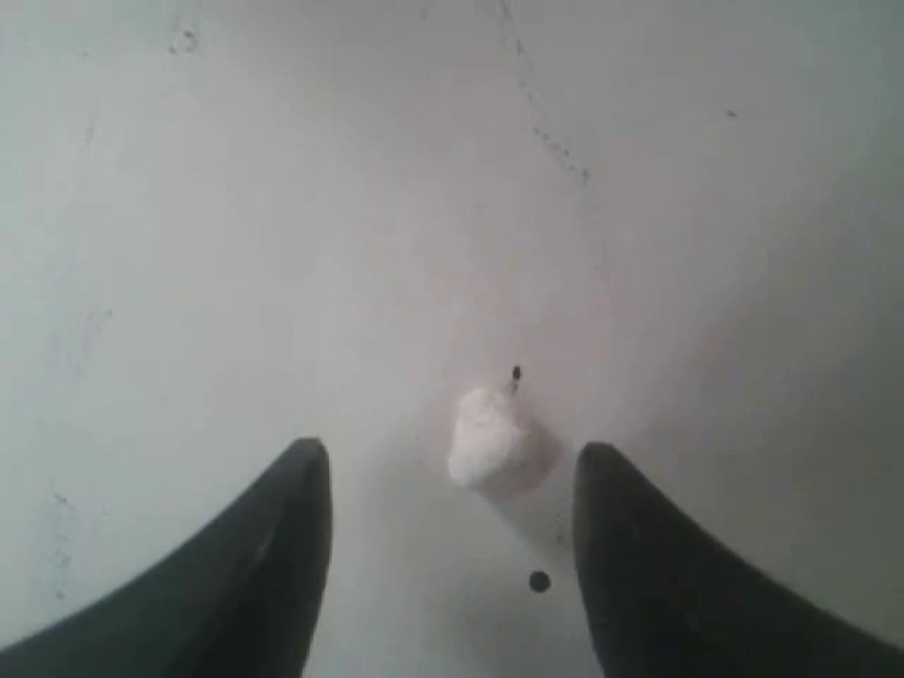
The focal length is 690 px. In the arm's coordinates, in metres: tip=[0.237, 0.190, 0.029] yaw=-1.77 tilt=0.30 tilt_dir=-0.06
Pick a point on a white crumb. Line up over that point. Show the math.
White crumb: pixel (490, 442)
Spot straight below the gripper: (450, 461)
Offset right in the image ≈ 0.008 m
Offset up in the image ≈ 0.004 m
Image right, in the arm's axes = (cos(yaw), sin(yaw)) = (cos(-1.77), sin(-1.77)) = (-0.198, -0.980)
Image up, in the arm's axes = (-sin(yaw), cos(yaw)) = (0.980, -0.198)
Move = offset right · image right + offset up · image up = 0.008 · (-0.198, -0.980) + 0.004 · (0.980, -0.198) = (0.002, -0.009) m
Target = tip + move = (0.237, 0.190) + (0.002, -0.009) = (0.239, 0.181) m
Distance to move = √(0.002² + (-0.009)²) = 0.009 m
Lined up to begin with (within 0.02 m)? 0.009 < 0.02, so yes
